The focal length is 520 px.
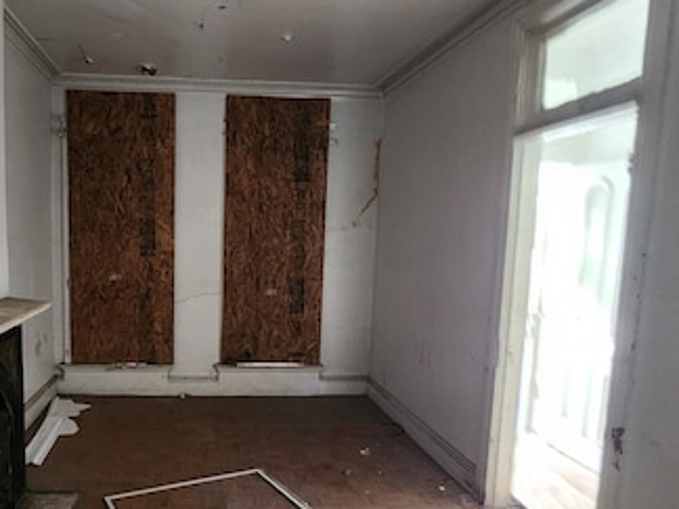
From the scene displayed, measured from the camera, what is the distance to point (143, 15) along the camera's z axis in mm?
2831

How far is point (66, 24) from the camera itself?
287cm

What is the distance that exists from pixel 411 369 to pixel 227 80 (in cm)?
263

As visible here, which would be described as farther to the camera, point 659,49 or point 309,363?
point 309,363

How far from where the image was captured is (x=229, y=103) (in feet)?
14.0

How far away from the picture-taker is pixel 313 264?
4511mm

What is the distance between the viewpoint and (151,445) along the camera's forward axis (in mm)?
3083

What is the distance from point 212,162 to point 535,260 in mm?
2545

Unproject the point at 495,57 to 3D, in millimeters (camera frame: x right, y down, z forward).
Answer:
(721, -971, 2998)

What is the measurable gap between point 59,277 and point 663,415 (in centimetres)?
385

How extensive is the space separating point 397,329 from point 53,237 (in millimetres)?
2810

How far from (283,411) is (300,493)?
1321 millimetres

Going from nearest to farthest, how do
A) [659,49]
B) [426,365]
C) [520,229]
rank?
[659,49]
[520,229]
[426,365]

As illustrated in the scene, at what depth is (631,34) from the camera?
2.37m

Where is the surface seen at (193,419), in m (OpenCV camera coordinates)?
(-1.09, 1.24, 3.60)

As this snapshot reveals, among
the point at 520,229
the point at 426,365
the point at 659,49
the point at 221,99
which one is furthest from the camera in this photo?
the point at 221,99

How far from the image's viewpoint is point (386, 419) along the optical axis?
4.02m

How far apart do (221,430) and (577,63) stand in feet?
9.34

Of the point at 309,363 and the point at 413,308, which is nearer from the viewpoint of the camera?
the point at 413,308

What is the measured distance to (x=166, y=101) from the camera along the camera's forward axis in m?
4.12

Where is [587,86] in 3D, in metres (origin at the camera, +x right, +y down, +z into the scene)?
(0.96, -0.67, 2.52)

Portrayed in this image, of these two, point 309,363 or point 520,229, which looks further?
point 309,363

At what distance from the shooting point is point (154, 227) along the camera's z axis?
4.11 meters
